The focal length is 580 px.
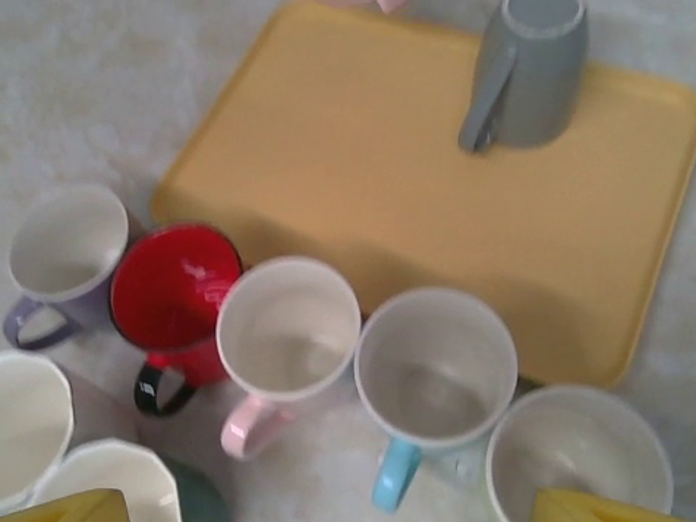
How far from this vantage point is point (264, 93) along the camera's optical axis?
20.63 inches

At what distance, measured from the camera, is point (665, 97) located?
46.8cm

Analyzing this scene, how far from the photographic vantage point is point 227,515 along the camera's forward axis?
0.363 meters

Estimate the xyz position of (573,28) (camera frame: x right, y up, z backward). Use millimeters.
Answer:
(144, 148, -381)

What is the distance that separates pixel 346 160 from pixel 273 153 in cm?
6.4

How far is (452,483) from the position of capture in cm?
36.2

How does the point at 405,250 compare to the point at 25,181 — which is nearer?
the point at 405,250

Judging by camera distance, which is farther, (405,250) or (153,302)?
(405,250)

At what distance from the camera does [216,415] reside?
0.399 meters

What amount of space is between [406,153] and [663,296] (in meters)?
0.216

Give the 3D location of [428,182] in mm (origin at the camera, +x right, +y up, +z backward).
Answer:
(63, 61, -462)

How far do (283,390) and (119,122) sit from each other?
1.034 ft

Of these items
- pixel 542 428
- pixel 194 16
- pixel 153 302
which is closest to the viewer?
pixel 542 428

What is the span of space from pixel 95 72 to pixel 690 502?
60.6 cm

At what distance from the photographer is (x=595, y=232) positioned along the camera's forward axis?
425 millimetres

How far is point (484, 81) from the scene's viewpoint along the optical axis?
0.410 meters

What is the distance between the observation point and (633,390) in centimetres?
37.5

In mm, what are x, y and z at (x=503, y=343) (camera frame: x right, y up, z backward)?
(80, -43, -298)

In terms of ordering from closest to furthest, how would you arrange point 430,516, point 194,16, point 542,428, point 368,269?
point 542,428 → point 430,516 → point 368,269 → point 194,16

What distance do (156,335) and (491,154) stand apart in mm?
289

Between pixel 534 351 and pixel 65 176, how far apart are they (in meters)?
0.423

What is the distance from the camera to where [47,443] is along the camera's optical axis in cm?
36.7
